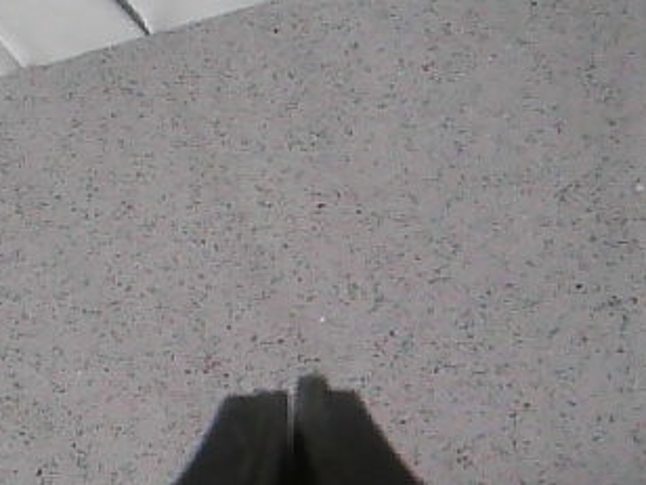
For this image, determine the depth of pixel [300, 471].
About 106 millimeters.

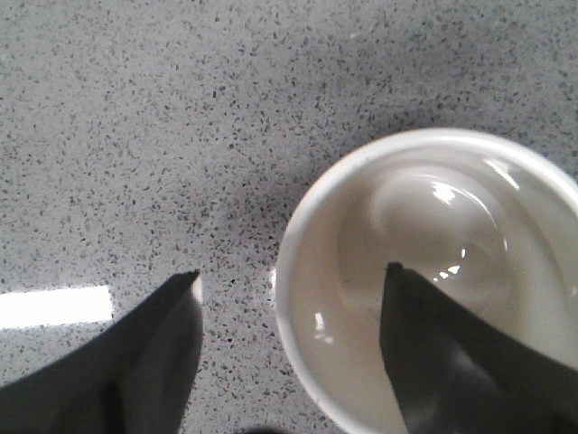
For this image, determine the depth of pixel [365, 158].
About 130 millimeters.

